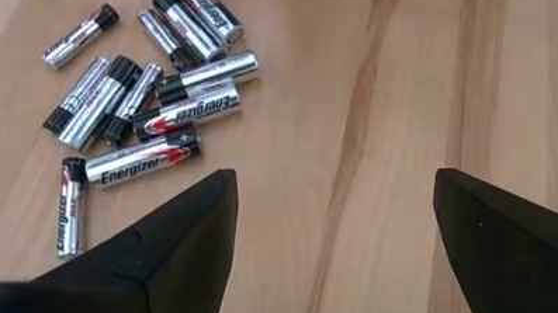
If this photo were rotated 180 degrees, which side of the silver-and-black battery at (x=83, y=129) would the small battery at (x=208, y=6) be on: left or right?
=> left
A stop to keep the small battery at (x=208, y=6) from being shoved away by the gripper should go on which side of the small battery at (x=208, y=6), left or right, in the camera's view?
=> left
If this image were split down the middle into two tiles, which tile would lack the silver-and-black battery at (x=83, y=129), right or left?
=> right
